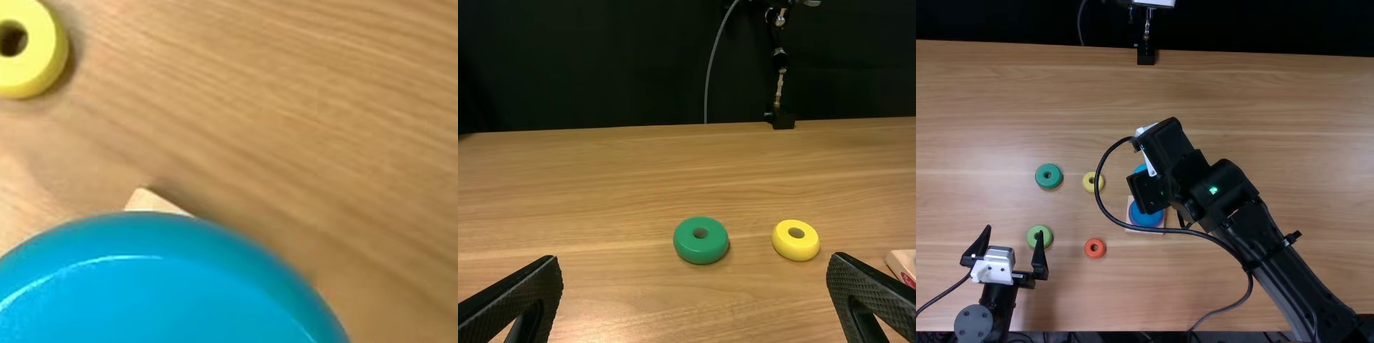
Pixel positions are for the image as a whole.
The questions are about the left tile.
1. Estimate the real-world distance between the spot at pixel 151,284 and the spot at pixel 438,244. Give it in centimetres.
Roughly 26.2 centimetres.
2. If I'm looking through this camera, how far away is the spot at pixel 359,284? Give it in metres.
0.317 metres, roughly.
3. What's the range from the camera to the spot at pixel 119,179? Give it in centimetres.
Roughly 31.2 centimetres.
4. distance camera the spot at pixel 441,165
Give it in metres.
Close to 0.323 metres.
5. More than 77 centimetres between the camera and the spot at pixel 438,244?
No.
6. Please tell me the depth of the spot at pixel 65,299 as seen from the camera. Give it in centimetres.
It's roughly 8.1 centimetres from the lens.
